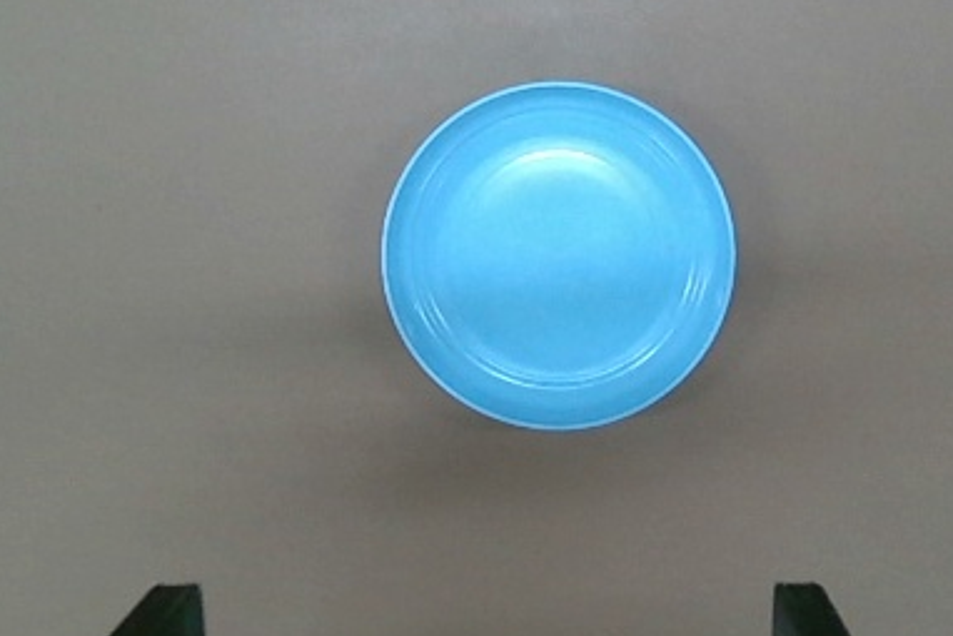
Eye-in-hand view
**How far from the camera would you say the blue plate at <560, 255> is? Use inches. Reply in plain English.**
Close to 22.1 inches.

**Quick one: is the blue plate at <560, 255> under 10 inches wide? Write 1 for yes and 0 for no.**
1

